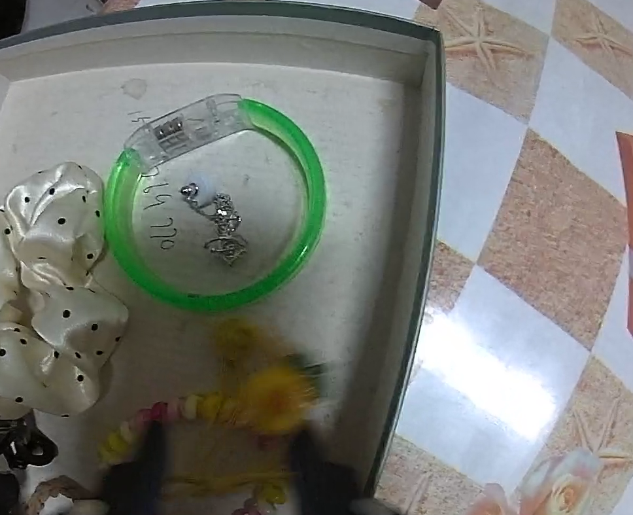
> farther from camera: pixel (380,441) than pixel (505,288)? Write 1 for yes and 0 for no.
0
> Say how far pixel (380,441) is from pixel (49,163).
Around 0.172 metres, point to point.
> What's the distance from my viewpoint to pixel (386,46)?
Its depth is about 0.129 metres.
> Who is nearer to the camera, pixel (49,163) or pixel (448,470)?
I'd say pixel (448,470).
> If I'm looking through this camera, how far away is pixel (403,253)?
I'd say 0.138 metres.
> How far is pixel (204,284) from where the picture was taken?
It's about 0.136 metres away.
